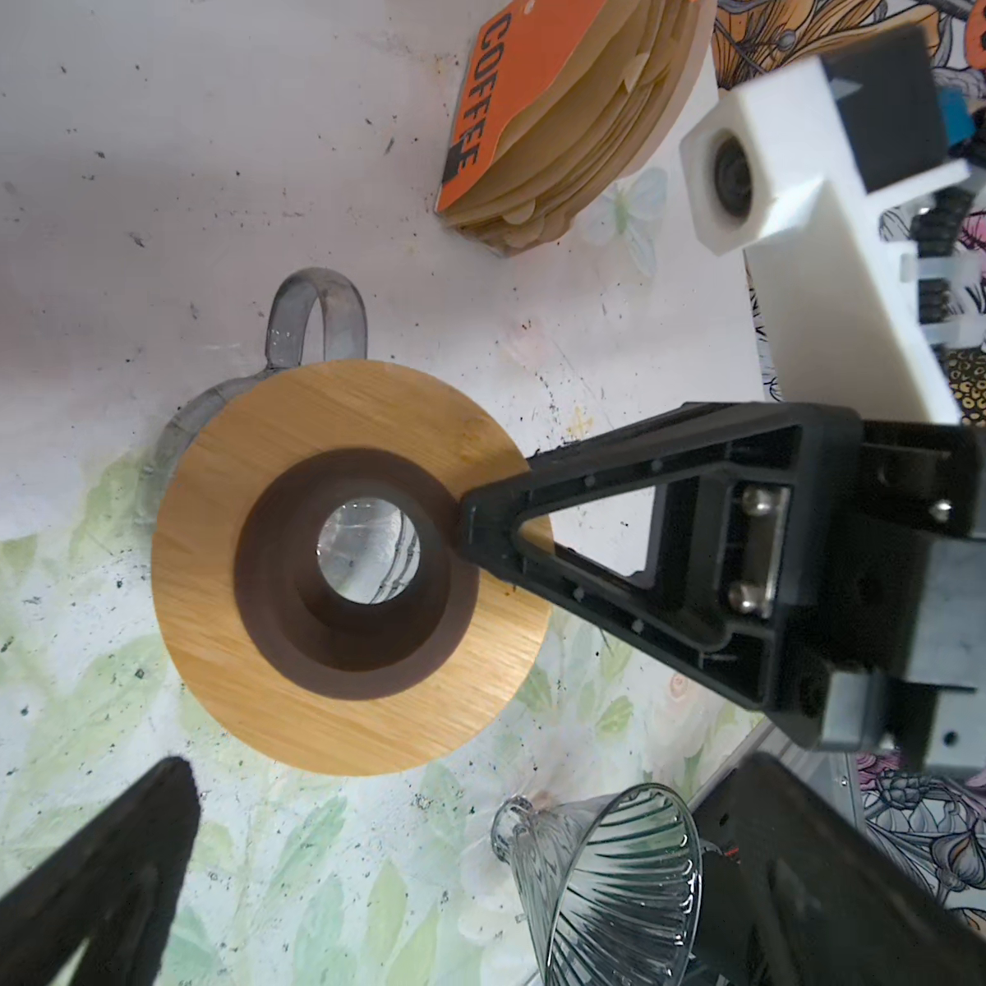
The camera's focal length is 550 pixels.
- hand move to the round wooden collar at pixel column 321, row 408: Left: 34 millimetres, up: 40 millimetres, forward: 67 millimetres
